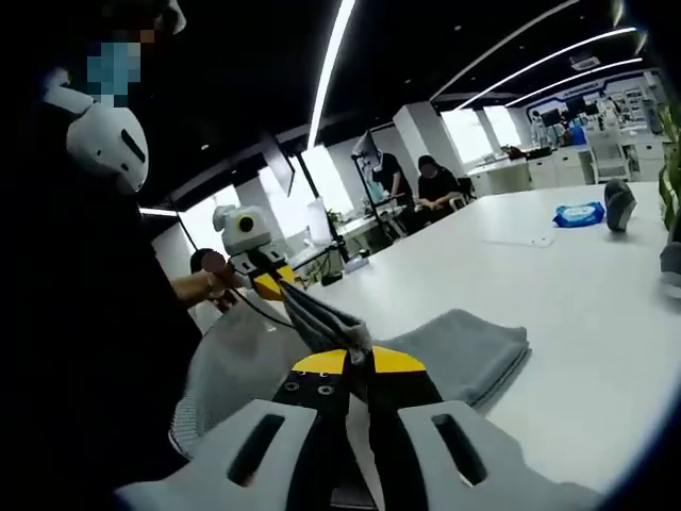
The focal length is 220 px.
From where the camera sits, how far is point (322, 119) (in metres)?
3.92

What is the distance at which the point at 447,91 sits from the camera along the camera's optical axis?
4.03 metres

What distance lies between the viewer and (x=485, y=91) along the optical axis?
398.4 centimetres

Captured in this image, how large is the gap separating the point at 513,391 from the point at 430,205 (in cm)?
235.5

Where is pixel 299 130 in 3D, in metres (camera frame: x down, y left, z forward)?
(-2.325, 1.052, 3.952)

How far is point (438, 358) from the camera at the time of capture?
0.28m

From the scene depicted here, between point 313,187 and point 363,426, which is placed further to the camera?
point 313,187

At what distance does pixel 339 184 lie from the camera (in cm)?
500.5

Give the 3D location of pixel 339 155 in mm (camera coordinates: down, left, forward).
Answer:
(-2168, 300, 5015)

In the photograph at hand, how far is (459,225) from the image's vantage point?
3.019ft

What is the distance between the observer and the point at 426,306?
464 mm

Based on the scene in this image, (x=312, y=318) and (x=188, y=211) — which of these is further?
(x=188, y=211)

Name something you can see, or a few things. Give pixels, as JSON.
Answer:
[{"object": "white desk", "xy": [597, 319]}]

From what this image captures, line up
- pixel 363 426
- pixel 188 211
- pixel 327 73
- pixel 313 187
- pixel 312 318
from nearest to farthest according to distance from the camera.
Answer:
pixel 312 318 < pixel 363 426 < pixel 313 187 < pixel 327 73 < pixel 188 211

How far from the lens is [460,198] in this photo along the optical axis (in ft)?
7.43

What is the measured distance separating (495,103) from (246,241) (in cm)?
777.4

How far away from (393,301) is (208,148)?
13.156 feet

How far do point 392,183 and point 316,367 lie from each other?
103.53 inches
